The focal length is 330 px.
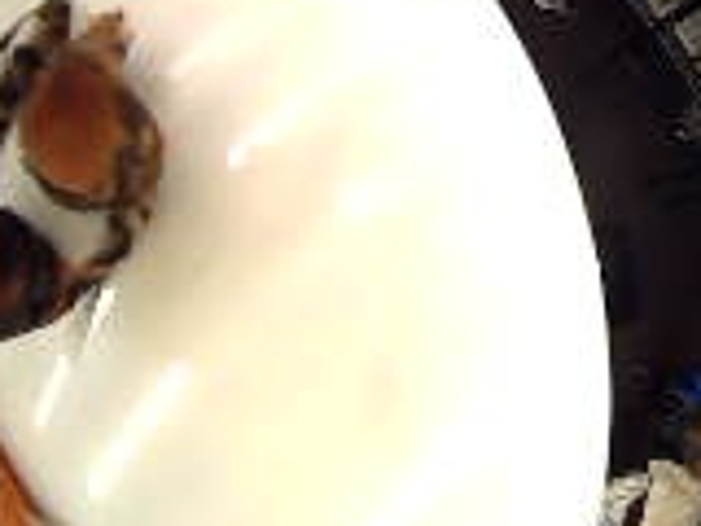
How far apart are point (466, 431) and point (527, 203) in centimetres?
10.9

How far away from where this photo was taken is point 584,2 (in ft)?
3.093

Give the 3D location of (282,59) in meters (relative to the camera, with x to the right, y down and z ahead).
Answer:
(-0.037, -0.090, 0.140)

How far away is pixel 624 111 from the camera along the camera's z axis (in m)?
0.895

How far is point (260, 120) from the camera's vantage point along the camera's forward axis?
13.9 cm

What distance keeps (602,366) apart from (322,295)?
0.142m

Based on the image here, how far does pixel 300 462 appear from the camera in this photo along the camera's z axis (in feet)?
0.433

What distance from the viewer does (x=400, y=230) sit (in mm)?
136

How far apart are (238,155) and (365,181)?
0.179 feet

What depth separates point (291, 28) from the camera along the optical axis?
5.54 inches

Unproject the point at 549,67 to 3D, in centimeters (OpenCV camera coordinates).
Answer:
(65.9, -71.3, 90.3)

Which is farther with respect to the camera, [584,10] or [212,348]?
[584,10]

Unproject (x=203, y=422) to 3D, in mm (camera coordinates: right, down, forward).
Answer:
(-66, 65, 133)

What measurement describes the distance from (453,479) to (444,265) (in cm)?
9.9

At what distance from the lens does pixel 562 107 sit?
890mm

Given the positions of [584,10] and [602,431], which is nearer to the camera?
[602,431]

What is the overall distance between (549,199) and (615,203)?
3.577 feet

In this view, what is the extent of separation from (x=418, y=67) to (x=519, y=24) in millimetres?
1232

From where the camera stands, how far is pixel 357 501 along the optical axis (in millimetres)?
131

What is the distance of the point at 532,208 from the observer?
13.5cm
